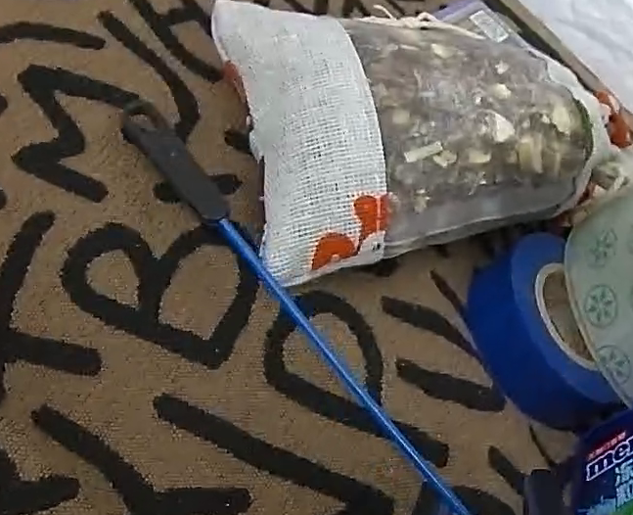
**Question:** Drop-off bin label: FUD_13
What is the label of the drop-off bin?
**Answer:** The drop-off bin label is FUD_13.

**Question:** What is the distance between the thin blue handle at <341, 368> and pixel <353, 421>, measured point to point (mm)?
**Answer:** 13 mm

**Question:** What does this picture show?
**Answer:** It shows a pouch of dried plant pieces, a blue rod with a dark grip, rolls of tape and some packaging on a brown surface with black lettering.

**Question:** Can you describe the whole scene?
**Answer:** A brown surface covered in large black letters holds a white mesh and clear pouch filled with dried, chopped pieces. A thin blue rod with a dark grip lies diagonally across the lettering. At the right are a blue roll of tape, another roll with green printed designs, and part of a blue package.

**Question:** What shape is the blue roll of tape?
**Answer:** It is a round ring with a hole in the middle.

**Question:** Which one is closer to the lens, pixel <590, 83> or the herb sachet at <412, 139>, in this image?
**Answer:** the herb sachet at <412, 139>

